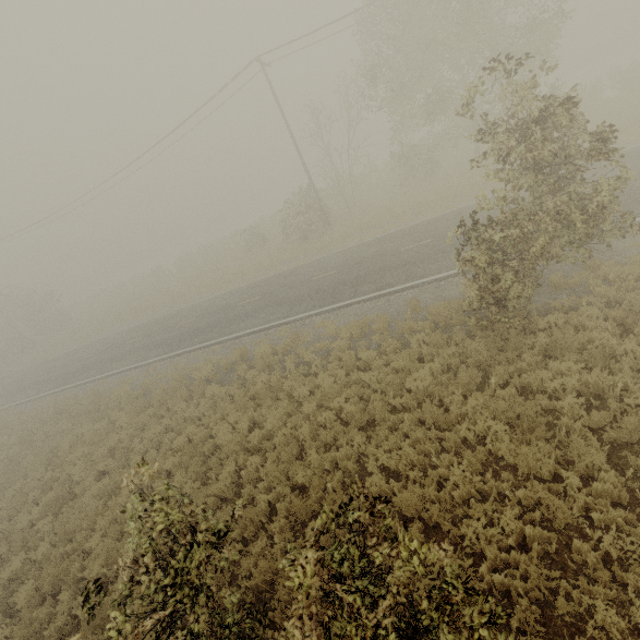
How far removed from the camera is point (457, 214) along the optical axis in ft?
59.3

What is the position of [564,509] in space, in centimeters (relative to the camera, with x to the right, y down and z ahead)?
(394, 306, 575)

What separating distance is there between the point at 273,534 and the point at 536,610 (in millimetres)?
5029

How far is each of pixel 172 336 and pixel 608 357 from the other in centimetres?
2063

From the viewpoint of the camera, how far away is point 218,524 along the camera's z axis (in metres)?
4.95

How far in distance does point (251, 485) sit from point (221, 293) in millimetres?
17820

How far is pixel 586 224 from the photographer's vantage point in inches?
335

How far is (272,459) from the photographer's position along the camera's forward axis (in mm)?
9536

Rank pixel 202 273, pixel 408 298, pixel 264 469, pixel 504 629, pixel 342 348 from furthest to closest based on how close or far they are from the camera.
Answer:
pixel 202 273 > pixel 408 298 > pixel 342 348 > pixel 264 469 > pixel 504 629

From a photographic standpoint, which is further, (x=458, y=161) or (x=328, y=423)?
(x=458, y=161)

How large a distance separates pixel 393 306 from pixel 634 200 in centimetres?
893

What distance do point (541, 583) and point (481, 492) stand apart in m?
1.91

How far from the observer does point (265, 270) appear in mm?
25462

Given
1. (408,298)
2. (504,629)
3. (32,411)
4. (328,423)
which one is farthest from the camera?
(32,411)

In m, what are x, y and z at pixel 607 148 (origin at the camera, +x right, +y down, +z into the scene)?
(6.15, -3.67, 7.46)

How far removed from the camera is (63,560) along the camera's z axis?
10031 millimetres

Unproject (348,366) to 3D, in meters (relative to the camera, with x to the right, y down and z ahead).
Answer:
(0.93, 1.54, 11.60)

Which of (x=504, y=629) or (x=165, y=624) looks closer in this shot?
(x=165, y=624)

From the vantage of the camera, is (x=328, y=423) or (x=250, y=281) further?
(x=250, y=281)

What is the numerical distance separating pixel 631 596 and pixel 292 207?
89.1ft

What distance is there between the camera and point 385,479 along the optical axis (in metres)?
7.80

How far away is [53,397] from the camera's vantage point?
22.4 metres
